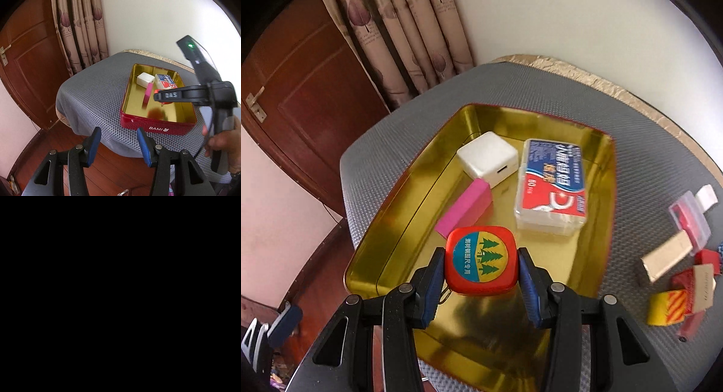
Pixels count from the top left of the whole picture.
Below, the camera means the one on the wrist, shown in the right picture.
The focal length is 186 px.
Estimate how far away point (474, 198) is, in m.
0.156
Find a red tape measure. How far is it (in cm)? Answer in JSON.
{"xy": [481, 261], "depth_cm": 10.2}
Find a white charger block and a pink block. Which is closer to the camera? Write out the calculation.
White charger block: at (487, 158), depth ≈ 17.6 cm
Pink block: at (465, 209), depth ≈ 15.2 cm
Compare the depths: 15.2 < 17.6
Closer to the camera: pink block
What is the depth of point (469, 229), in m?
0.114
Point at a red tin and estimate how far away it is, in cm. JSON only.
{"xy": [385, 241], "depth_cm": 15.6}
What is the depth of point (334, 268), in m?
0.907
